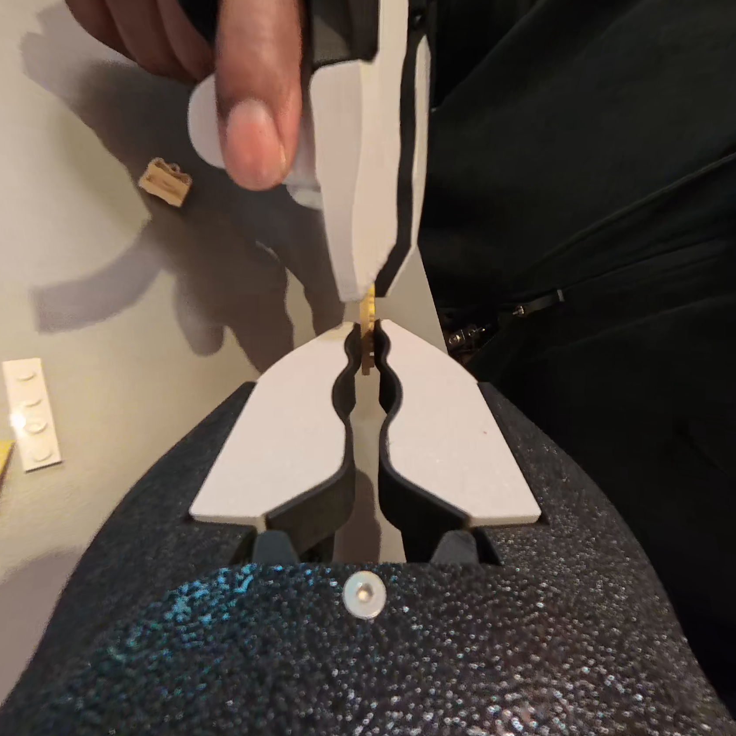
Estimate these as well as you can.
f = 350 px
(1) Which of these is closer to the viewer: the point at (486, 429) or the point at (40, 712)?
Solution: the point at (40, 712)
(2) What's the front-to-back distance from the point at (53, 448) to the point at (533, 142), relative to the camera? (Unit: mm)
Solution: 111 millimeters
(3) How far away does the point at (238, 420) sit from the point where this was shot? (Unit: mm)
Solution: 83 millimeters
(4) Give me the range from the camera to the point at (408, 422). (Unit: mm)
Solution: 83 millimeters
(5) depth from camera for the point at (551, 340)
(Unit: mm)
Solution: 221 millimeters
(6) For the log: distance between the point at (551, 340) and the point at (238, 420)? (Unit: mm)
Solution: 203 millimeters
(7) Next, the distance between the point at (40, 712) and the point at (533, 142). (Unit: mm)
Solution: 291 millimeters
